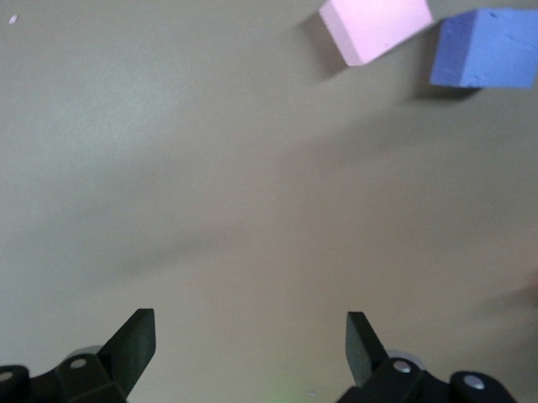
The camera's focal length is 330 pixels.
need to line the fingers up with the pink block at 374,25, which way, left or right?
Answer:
right
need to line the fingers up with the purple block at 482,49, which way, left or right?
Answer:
right
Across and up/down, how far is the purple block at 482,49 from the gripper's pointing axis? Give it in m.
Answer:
right 0.189 meters, up 0.184 meters
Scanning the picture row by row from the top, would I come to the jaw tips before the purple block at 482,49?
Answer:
no
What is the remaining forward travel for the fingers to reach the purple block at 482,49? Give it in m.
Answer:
0.126 meters
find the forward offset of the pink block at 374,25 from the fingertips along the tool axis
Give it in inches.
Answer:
4.7 inches
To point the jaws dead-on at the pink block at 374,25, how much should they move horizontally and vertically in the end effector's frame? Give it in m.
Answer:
right 0.095 meters, up 0.200 meters
